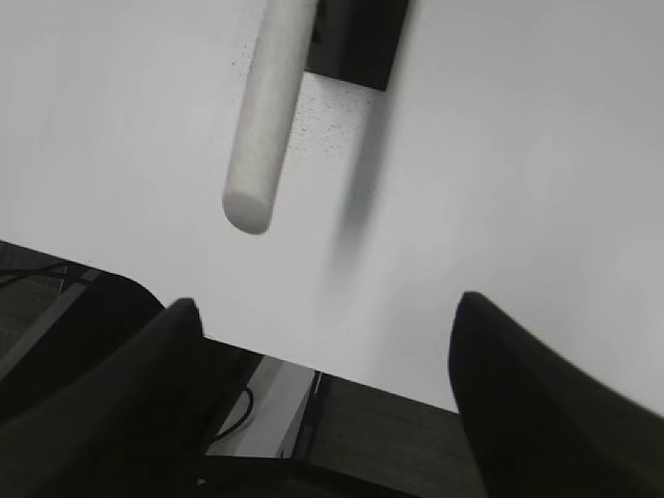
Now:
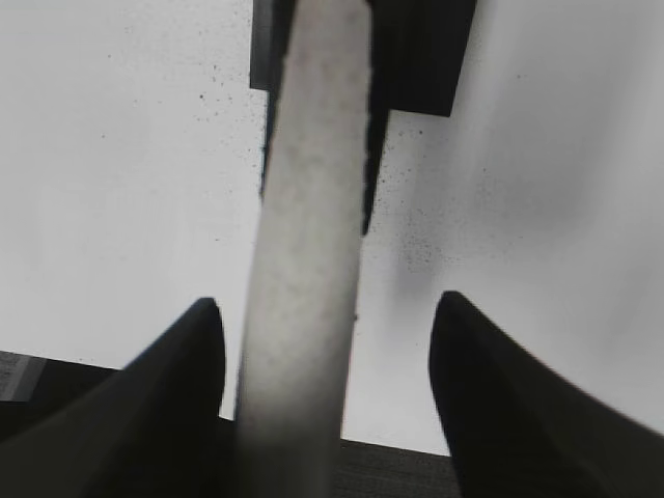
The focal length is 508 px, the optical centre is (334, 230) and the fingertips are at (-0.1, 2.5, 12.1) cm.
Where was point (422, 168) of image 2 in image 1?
[368, 127]
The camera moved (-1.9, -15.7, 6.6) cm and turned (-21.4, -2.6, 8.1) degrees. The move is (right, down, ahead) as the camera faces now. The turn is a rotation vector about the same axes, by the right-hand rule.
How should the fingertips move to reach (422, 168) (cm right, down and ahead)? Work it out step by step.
In image 1: (368, 127)
Lens distortion: small
With the camera's turn undone = (368, 127) rotated by (21.4, 2.6, -8.1) degrees = (367, -105)
Shift in y = -105 - 168 = -273 px
Pixels from centre = -105 - 230 = -335 px
Depth = (focal length * move down - pixels from centre * move ahead) / shift = (508 * (-15.7) - (-335) * 6.6) / (-273) = (-7975.6 - (-2211)) / (-273) = -5764.6 / (-273) = 21.1 cm
Right of the camera = (x - centre x) * depth / focal length = (422 - 334) * 21.1 / 508 = 3.7 cm
Down from the camera = (y - centre y) * depth / focal length = (168 - 230) * 21.1 / 508 = -2.6 cm
Offset = (right, down, depth) - fingertips = (3.7, -2.6, 21.1) - (-0.1, 2.5, 12.1) = (3.8, -5.1, 9.0) cm
Would the fingertips close on that exact spot? no
